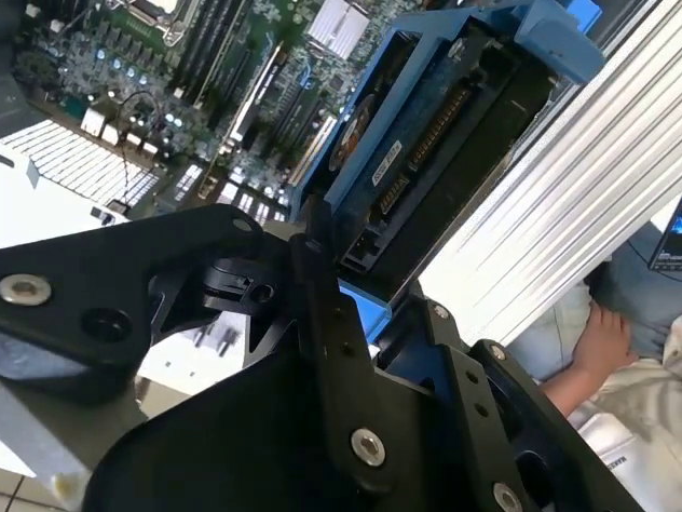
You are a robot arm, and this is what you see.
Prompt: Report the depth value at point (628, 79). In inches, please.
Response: About 17.8in.

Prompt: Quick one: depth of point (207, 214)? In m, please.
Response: Estimated at 0.101m.

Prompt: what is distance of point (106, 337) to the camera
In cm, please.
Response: I'd estimate 6.6cm.

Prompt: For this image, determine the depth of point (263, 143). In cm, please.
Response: It's about 45.7cm away.

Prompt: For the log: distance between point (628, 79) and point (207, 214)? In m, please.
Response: About 0.518m, straight-line.

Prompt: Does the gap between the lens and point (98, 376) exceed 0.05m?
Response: Yes

